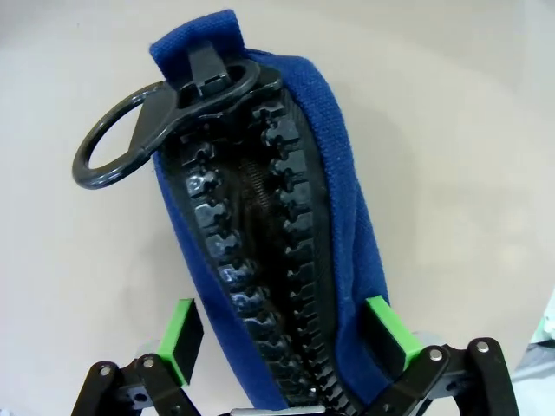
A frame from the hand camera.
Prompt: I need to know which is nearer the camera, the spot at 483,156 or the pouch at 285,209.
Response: the pouch at 285,209

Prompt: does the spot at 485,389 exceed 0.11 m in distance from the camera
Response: no

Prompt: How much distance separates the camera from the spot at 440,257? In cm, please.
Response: 19.3 cm

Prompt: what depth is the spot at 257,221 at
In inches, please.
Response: 3.1 in

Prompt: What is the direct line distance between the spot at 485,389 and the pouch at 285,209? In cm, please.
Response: 7.9 cm

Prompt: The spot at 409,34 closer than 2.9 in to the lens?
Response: no

